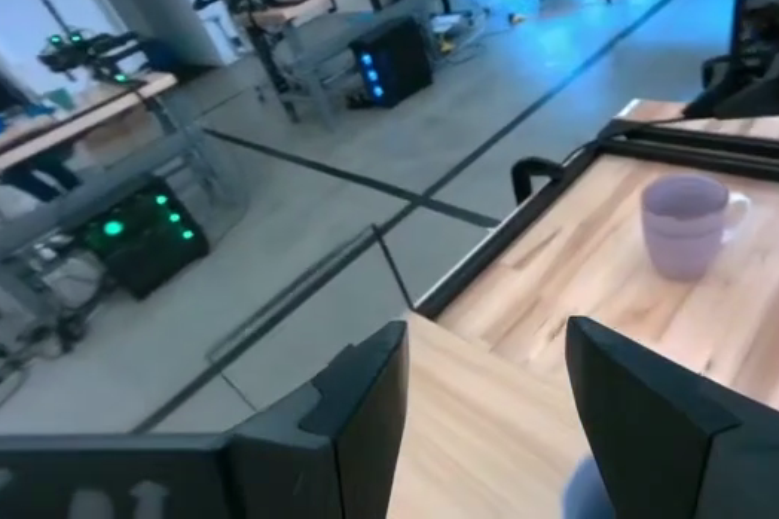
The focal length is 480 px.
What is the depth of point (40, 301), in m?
2.40
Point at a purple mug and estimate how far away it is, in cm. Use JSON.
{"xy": [689, 201], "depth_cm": 52.7}
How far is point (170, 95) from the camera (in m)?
2.58
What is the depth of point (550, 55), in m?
3.59
